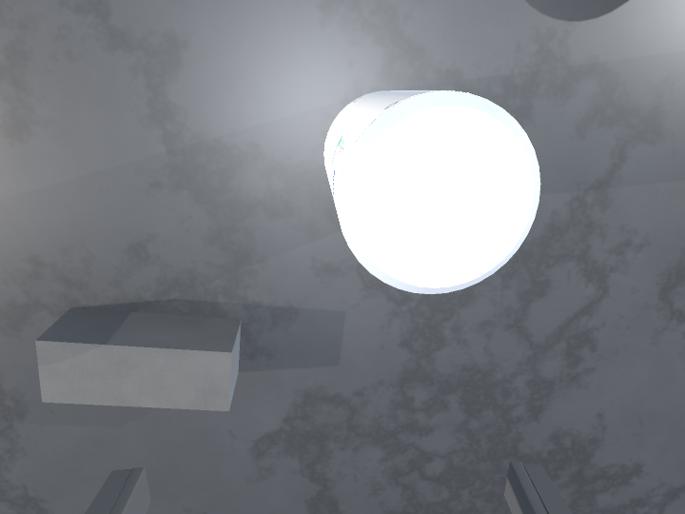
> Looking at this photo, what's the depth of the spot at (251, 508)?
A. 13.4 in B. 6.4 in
A
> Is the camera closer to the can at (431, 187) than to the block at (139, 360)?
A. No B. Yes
B
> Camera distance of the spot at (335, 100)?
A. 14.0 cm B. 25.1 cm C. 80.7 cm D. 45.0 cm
B
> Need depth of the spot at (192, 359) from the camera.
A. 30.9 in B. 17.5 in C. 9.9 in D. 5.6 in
C
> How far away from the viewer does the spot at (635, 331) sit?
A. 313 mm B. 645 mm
A
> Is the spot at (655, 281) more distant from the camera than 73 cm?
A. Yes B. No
B
